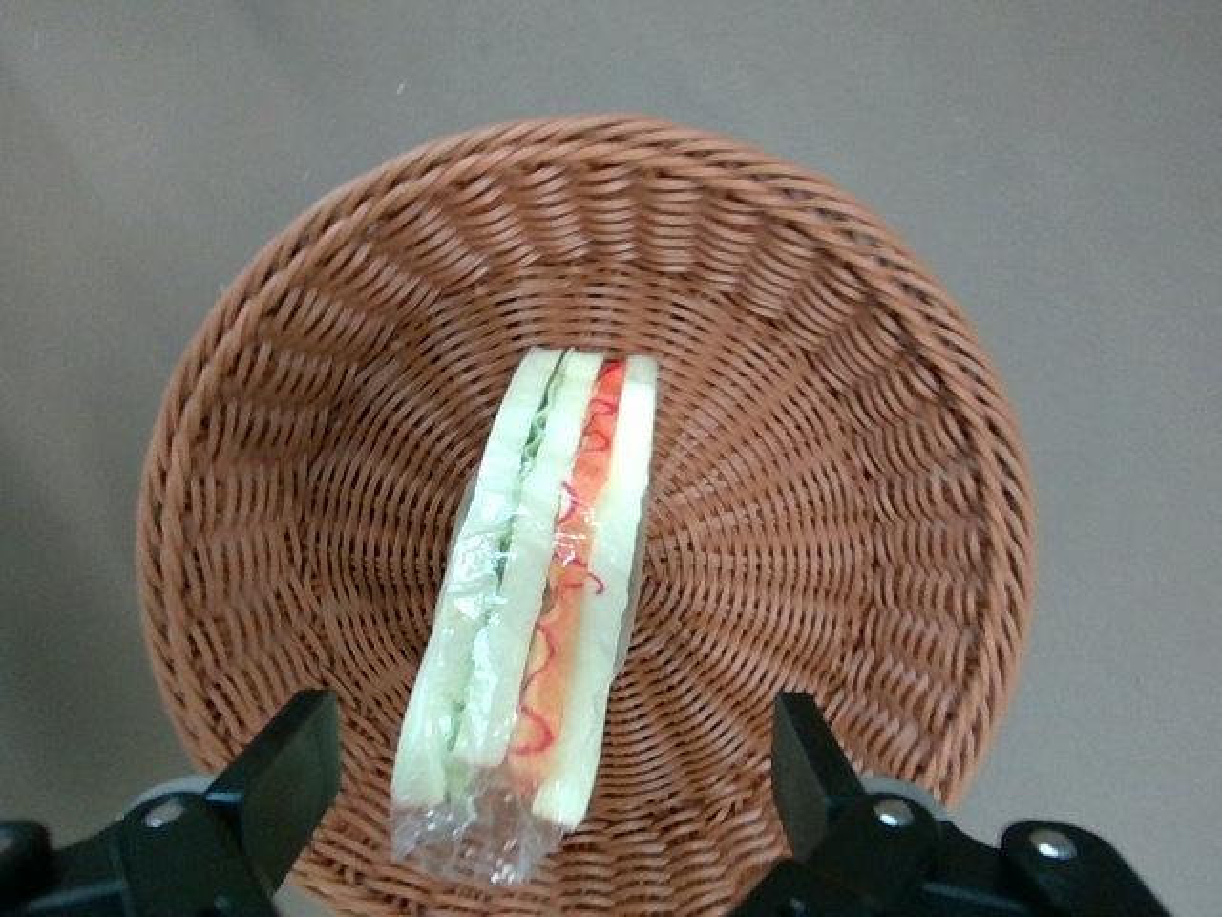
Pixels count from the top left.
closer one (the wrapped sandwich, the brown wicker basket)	the wrapped sandwich
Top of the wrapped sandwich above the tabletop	12.7 cm
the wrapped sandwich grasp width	5.0 cm
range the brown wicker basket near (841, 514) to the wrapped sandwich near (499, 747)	16.3 cm
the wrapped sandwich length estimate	15.5 cm
